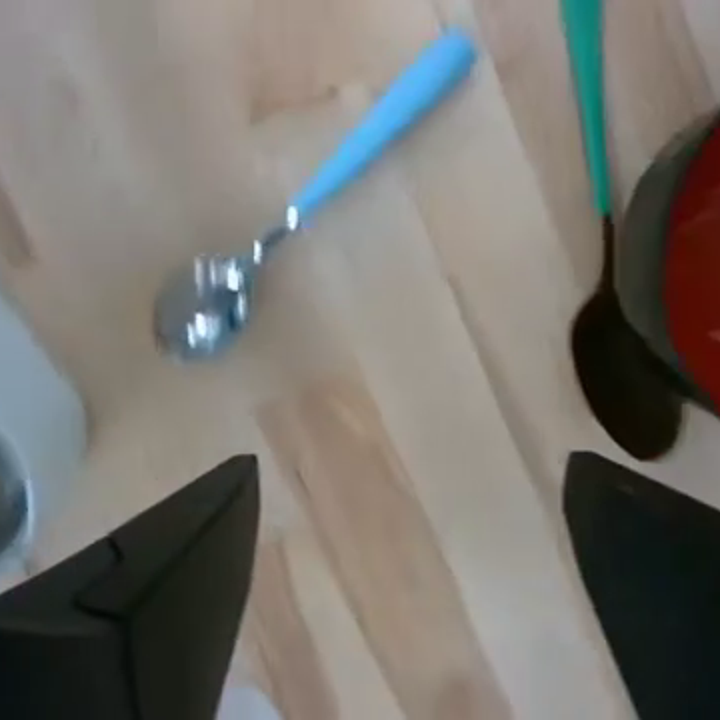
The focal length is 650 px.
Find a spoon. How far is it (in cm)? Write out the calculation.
Position in the image: (205, 299)
Edge pixels: (163, 349), (471, 41)
Apparent size = √((471 - 163)² + (349 - 41)²) = 436 px
Physical size ≈ 15.6 cm
Distance from the camera = focal length × physical size / apparent size = 650 × 15.6 / 436 = 23.3 cm
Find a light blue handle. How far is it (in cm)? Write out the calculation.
Position in the image: (427, 81)
Edge pixels: (296, 212), (468, 40)
Apparent size = √((468 - 296)² + (212 - 40)²) = 243 px
Physical size ≈ 8.6 cm
Distance from the camera = focal length × physical size / apparent size = 650 × 8.6 / 243 = 23.0 cm
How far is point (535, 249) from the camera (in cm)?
24.6
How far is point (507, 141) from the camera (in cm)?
23.9
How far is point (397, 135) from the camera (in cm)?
22.9
